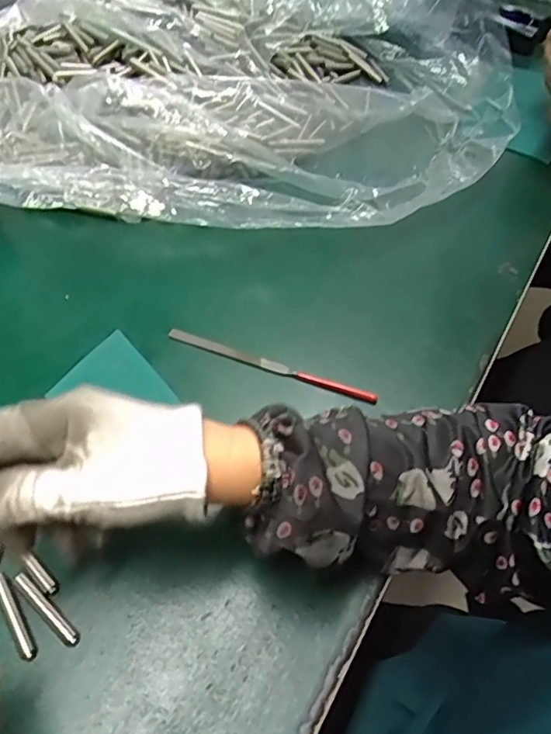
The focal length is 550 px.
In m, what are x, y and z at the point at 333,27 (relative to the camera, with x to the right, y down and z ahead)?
(0.065, -0.380, 0.620)

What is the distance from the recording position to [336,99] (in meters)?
0.576

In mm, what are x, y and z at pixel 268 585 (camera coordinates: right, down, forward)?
(-4, 124, 314)

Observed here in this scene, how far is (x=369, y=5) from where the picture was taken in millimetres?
590

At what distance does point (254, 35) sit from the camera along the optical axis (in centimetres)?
56.9

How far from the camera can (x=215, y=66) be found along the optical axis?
1.722 feet

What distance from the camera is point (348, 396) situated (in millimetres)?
388

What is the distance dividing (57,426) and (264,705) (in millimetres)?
176

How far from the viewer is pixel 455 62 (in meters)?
0.622

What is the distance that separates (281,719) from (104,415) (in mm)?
177

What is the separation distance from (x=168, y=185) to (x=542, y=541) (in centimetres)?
35.3

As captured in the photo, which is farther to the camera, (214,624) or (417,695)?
(417,695)

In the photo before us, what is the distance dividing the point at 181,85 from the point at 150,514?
40.2 centimetres

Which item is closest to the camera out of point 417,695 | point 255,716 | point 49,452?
point 49,452

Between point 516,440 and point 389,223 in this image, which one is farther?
point 389,223

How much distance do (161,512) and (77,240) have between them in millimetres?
327

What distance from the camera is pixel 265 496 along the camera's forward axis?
0.253 meters

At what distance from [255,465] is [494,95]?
53.0cm

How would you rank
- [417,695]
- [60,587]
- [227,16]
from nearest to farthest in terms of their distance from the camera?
1. [60,587]
2. [417,695]
3. [227,16]

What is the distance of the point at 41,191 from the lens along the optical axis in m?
0.378

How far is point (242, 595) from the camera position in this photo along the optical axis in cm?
30.9

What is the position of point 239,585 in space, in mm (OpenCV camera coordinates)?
(-20, 123, 312)

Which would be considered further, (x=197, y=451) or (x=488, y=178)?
(x=488, y=178)
